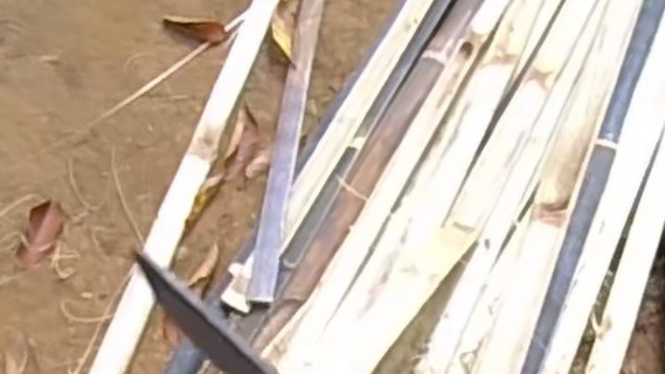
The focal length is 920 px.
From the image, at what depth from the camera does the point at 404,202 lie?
3.333 feet

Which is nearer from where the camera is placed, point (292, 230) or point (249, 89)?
point (292, 230)

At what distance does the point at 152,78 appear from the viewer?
110.8cm

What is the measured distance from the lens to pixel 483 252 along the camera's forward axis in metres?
1.01

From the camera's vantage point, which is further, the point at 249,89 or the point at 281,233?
the point at 249,89

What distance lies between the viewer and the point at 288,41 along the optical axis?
113.0 cm

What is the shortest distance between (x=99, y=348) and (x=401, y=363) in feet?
0.99

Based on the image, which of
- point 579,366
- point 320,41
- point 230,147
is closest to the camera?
point 579,366

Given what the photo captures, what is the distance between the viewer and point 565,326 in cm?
95.2

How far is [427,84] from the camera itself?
3.690 ft

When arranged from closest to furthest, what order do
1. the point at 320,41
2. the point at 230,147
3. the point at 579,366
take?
the point at 579,366 → the point at 230,147 → the point at 320,41

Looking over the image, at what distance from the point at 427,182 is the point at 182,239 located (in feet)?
0.91

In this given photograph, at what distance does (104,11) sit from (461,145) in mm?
478

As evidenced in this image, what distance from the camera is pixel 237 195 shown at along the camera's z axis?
3.410 feet

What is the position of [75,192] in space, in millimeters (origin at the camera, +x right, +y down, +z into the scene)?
(-283, 6, 1012)

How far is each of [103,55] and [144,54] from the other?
0.05m

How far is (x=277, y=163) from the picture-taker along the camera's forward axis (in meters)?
1.04

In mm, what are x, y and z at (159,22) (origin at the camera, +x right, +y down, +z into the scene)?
(-218, -207, 1151)

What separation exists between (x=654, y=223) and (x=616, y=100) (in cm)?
17.1

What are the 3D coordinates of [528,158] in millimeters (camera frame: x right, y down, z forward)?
(227, -34, 1071)

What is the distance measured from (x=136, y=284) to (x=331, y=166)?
0.826 ft

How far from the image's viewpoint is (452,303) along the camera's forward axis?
96.5cm
